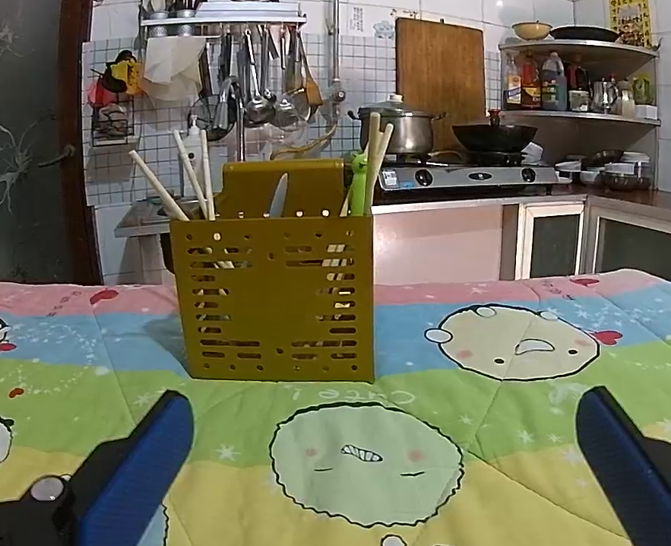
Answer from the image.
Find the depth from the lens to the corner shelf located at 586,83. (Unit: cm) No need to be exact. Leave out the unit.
177
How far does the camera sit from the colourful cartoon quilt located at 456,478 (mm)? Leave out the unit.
237
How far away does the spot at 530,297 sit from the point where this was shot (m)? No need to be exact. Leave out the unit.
0.48
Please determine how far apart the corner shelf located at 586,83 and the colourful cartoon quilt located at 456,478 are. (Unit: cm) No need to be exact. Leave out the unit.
210
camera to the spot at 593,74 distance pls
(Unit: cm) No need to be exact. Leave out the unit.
177
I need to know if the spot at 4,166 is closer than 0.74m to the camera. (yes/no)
no
